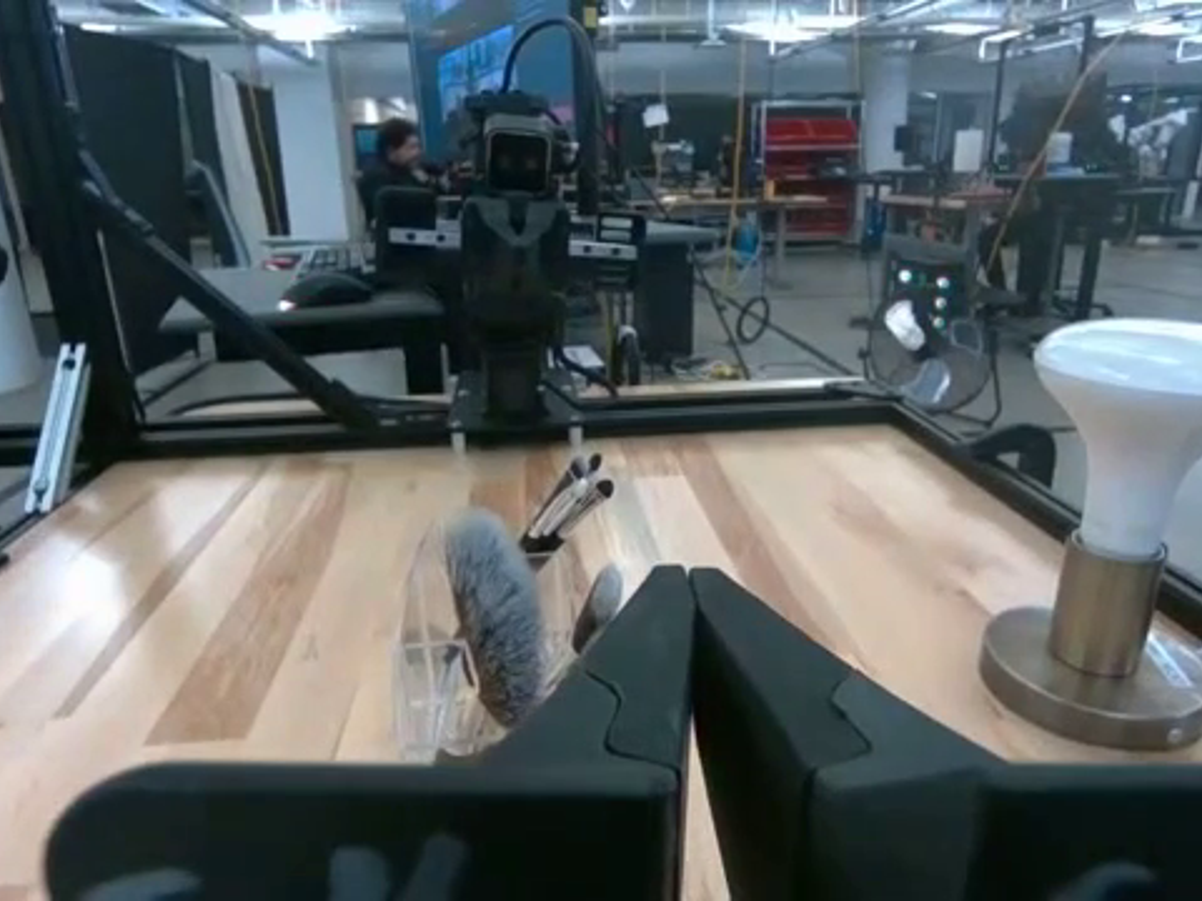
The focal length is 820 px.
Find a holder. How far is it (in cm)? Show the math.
Pixel: (1093, 677)
Edge pixels: (1083, 739), (1119, 560)
Apparent size = sqrt((1119 - 1083)^2 + (739 - 560)^2) = 183 px
Actual size: about 8.1 cm
Depth = focal length * actual size / apparent size = 820 * 8.1 / 183 = 36.3 cm
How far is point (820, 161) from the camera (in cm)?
459.7
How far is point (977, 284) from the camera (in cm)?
428.6
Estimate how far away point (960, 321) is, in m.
3.571
